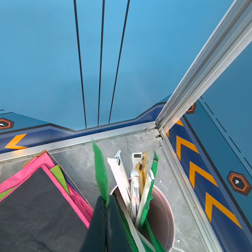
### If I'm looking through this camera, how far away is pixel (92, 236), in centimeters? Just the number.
6.2

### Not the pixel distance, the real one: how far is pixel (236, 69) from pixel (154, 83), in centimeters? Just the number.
15.0

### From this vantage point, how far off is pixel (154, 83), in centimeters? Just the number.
35.5

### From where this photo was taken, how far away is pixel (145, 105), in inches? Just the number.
16.9

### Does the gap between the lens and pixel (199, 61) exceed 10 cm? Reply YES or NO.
YES

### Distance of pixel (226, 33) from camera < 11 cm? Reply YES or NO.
NO

